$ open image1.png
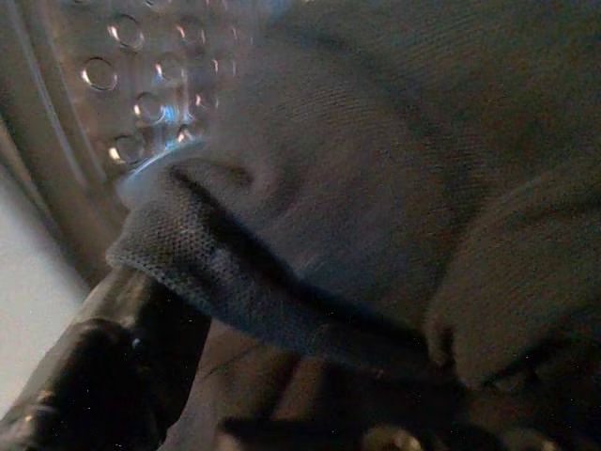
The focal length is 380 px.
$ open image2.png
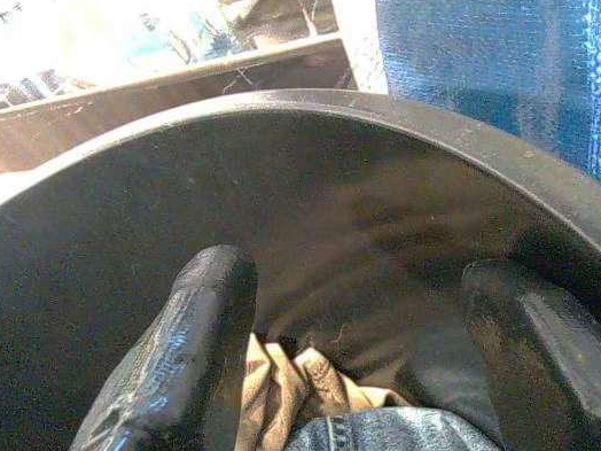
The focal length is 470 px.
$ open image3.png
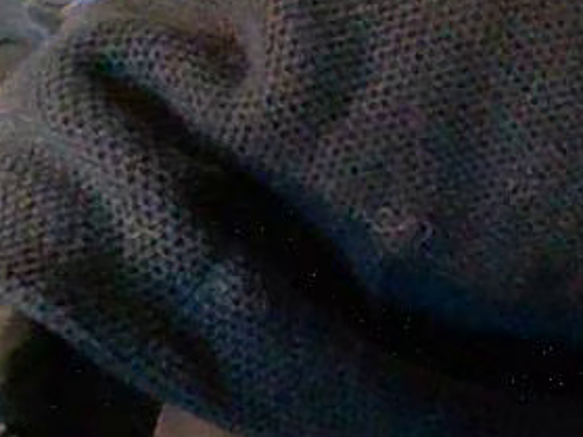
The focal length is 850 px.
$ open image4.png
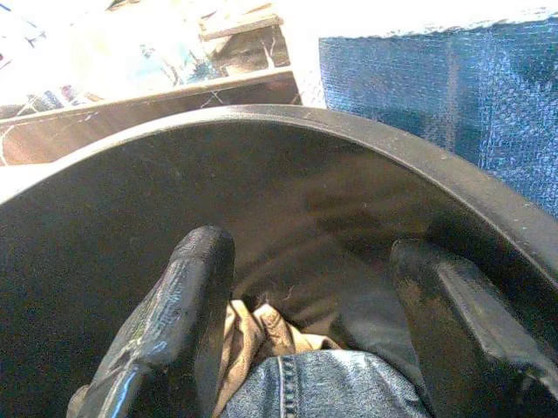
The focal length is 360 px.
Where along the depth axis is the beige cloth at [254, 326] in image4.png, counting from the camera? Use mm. Seen from the camera, the beige cloth at [254, 326] in image4.png lies at a depth of 282 millimetres.
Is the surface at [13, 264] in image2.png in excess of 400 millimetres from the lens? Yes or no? No.
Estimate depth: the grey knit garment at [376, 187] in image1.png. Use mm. The grey knit garment at [376, 187] in image1.png has a depth from the camera of 63 millimetres.
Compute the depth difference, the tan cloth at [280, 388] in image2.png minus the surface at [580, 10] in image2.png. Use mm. The depth offset of the tan cloth at [280, 388] in image2.png relative to the surface at [580, 10] in image2.png is 122 millimetres.
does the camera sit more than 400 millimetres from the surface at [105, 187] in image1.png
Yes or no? No.
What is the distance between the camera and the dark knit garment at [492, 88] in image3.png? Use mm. Seen from the camera, the dark knit garment at [492, 88] in image3.png lies at a depth of 61 millimetres.
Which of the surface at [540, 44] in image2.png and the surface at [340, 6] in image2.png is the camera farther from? Of the surface at [540, 44] in image2.png and the surface at [340, 6] in image2.png, the more distant from the viewpoint is the surface at [340, 6] in image2.png.
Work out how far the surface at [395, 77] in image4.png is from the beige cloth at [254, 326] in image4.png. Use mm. As the crow flies, the surface at [395, 77] in image4.png to the beige cloth at [254, 326] in image4.png is 206 millimetres.
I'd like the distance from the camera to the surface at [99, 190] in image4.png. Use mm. Seen from the camera, the surface at [99, 190] in image4.png lies at a depth of 187 millimetres.
